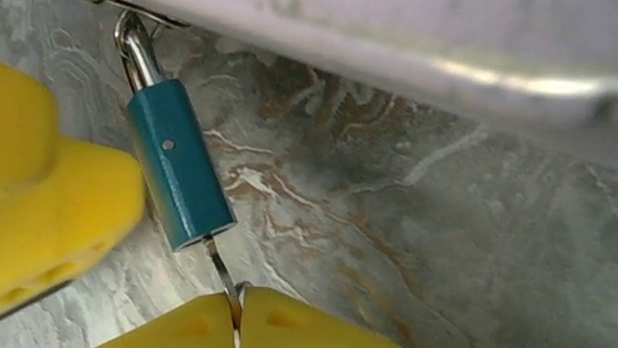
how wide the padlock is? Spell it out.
Ten millimetres

